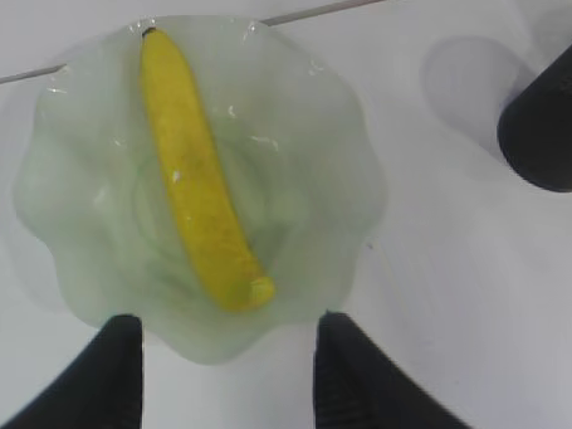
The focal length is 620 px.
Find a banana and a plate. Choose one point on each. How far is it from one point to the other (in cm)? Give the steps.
Banana: pixel (195, 184), depth ~ 38.2 cm
Plate: pixel (318, 141), depth ~ 41.0 cm
Difference across the image ~ 8.6 cm
Depth difference = 41.0 - 38.2 = 2.8 cm
Straight-line distance = sqrt(difference across the image**2 + depth difference**2) = sqrt(8.6**2 + 2.8**2) = 9.0 cm
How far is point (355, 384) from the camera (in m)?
0.090
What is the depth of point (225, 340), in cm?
34.0
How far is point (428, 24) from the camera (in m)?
0.484
